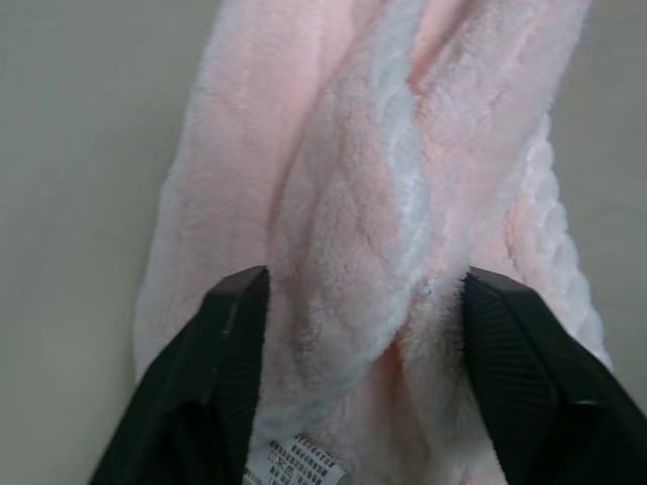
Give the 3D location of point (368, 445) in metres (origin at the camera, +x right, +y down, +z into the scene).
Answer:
(0.010, 0.046, 0.091)

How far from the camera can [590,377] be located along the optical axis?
61 mm

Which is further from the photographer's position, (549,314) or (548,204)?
(548,204)

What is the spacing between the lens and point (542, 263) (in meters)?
0.10

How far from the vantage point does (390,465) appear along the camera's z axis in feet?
0.29

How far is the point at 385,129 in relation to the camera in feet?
0.28

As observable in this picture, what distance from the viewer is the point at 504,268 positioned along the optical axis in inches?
3.78

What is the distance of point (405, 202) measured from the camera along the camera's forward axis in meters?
0.08

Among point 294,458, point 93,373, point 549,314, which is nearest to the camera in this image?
point 549,314

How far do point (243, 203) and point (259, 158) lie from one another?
14 mm

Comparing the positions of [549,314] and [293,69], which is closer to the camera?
[549,314]

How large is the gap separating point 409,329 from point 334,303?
0.060 ft

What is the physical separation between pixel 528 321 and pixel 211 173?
9.6 cm

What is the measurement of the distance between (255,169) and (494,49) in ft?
0.23

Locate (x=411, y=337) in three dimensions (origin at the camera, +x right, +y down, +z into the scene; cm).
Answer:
(1.9, 2.0, 8.6)

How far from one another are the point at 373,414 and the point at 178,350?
0.05 meters

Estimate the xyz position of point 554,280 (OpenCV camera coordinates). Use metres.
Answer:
(0.058, 0.009, 0.100)

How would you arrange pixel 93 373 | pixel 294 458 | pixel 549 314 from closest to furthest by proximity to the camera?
1. pixel 549 314
2. pixel 294 458
3. pixel 93 373

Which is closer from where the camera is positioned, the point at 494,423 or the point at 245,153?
the point at 494,423

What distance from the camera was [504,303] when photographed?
0.07 m

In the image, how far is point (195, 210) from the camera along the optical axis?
4.86 inches

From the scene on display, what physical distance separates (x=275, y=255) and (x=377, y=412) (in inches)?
1.83

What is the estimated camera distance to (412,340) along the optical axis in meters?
0.09
